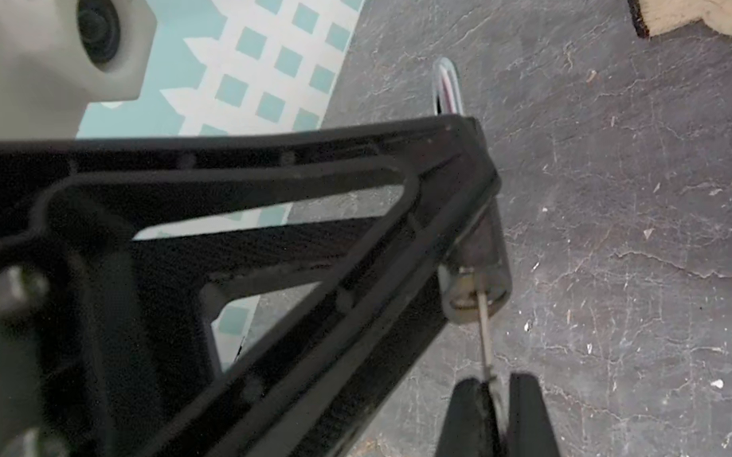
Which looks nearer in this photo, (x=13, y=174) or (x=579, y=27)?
(x=13, y=174)

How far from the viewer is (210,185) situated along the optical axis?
9.7cm

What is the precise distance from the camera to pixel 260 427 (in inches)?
3.13

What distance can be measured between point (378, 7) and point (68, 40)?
535mm

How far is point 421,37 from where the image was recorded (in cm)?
52.4

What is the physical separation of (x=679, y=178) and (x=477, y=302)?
22.0cm

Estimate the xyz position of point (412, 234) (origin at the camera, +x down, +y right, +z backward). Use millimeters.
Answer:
(1, 8, -91)

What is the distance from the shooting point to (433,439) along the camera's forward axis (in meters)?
0.381

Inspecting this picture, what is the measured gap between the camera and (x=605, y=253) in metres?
0.294

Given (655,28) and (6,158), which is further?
(655,28)

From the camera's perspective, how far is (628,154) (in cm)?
29.2

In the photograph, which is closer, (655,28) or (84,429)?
(84,429)

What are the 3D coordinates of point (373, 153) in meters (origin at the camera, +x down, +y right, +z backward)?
(-0.013, 0.002, -0.098)

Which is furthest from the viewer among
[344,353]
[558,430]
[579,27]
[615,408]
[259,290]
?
[579,27]

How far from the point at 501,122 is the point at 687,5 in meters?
0.160

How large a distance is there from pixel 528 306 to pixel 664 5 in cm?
19.5

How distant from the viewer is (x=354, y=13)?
74.7 centimetres

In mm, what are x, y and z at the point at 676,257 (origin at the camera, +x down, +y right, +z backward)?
(17, 160, -257)

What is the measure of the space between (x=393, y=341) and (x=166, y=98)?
24.53 inches

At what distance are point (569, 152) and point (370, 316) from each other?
28.5 centimetres

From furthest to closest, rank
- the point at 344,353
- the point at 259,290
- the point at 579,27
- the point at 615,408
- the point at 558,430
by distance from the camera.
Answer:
1. the point at 579,27
2. the point at 558,430
3. the point at 615,408
4. the point at 259,290
5. the point at 344,353

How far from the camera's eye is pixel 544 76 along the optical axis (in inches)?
14.39

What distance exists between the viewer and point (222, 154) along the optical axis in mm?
98
